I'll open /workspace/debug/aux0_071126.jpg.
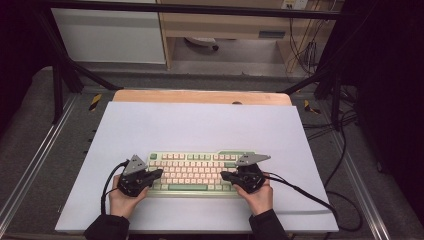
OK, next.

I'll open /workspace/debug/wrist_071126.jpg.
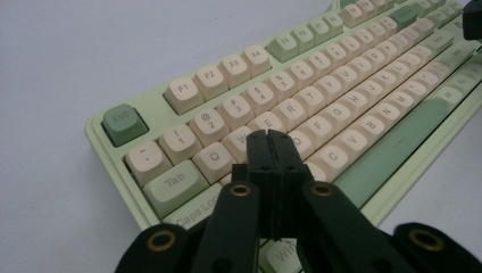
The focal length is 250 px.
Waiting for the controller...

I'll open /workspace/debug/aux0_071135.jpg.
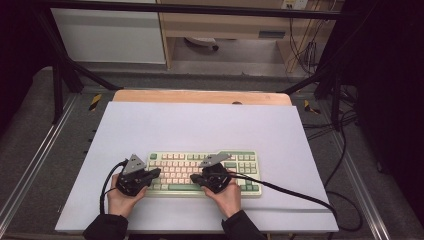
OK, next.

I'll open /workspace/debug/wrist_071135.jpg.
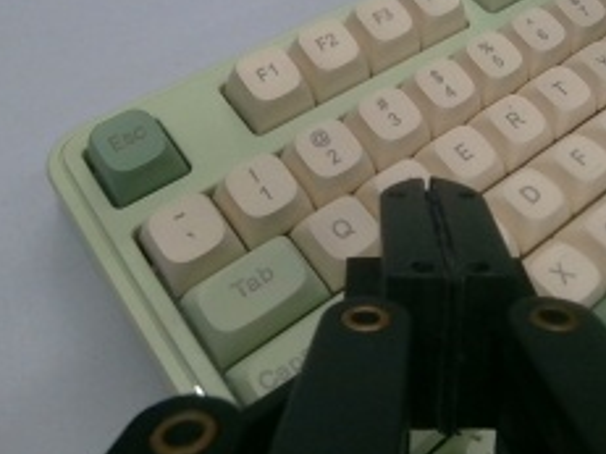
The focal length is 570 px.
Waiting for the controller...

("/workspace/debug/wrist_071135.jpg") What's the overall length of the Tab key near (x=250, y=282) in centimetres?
2.6
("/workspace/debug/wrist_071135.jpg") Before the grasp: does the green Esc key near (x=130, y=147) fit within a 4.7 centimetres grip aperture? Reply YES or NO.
YES.
